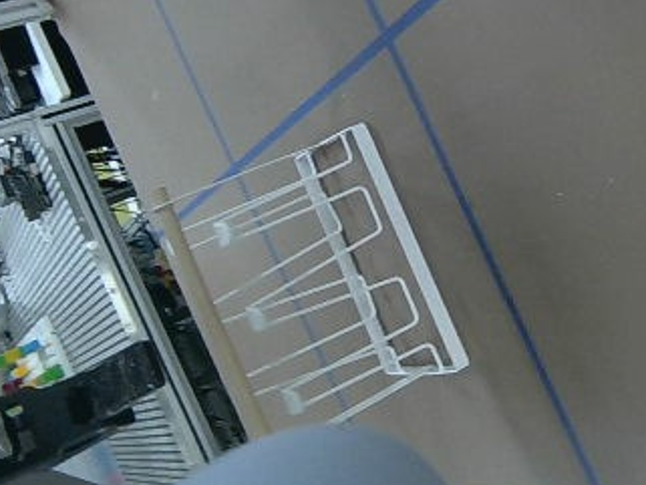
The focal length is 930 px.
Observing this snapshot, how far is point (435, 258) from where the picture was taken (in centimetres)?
77.3

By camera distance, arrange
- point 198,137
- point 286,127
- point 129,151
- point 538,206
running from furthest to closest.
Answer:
point 129,151 > point 198,137 > point 286,127 > point 538,206

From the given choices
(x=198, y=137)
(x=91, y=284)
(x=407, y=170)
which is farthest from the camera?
(x=91, y=284)

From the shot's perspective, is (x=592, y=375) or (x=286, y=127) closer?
(x=592, y=375)

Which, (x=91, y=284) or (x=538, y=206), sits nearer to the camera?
(x=538, y=206)

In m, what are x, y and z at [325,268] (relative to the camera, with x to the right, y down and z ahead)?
(0.003, 0.026, 0.961)

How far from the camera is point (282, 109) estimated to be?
35.84 inches

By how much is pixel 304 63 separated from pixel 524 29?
0.987 ft

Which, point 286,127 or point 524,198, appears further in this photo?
point 286,127

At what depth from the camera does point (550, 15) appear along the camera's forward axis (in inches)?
21.52

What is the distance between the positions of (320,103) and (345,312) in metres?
0.236

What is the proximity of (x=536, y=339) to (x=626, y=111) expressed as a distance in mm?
225

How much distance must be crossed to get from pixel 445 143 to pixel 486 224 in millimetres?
68

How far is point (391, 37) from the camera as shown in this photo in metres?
0.703

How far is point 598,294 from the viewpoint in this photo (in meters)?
0.610

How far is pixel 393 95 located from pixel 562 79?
19.5 cm

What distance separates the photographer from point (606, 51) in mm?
520

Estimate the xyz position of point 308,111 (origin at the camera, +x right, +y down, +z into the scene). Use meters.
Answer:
(-0.013, -0.122, 0.865)

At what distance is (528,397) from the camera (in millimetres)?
734

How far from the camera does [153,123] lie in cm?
125.6

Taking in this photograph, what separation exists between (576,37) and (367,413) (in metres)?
0.578

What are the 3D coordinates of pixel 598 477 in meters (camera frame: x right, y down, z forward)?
(0.207, 0.177, 0.692)

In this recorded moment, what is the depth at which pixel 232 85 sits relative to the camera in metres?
0.990
